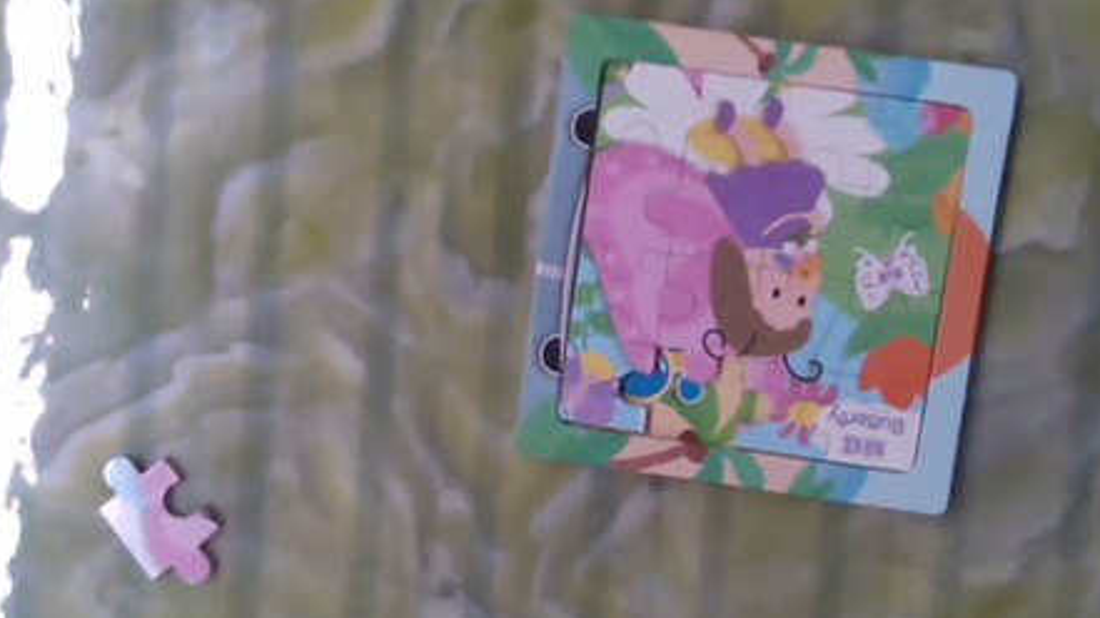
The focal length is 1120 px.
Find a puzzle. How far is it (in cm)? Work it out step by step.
Pixel: (776, 190)
Endpoints: (735, 483), (796, 46)
Span in pixels = √((796 - 735)² + (483 - 46)²) = 441 px
Real span ≈ 14.6 cm
Depth = focal length · real span / span in pixels = 1120 · 14.6 / 441 = 37.1 cm
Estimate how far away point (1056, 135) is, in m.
0.374
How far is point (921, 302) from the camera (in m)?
0.375
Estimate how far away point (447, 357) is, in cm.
38.3
